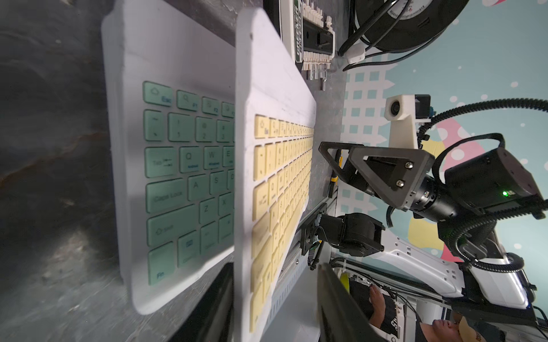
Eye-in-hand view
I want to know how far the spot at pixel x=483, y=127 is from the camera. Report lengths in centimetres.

About 57.9 centimetres.

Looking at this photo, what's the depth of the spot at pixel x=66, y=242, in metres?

The spot at pixel x=66, y=242 sits about 0.112 metres away.

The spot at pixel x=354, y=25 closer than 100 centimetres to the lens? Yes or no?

yes

